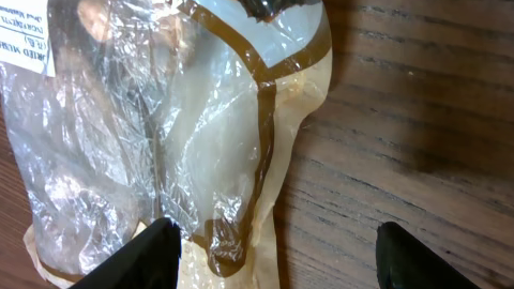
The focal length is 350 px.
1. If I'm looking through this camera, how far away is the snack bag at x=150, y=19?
Approximately 9.7cm.
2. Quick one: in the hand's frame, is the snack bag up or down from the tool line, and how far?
It's 5.4cm up.
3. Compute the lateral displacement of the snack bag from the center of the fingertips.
Something like 3.8cm left.
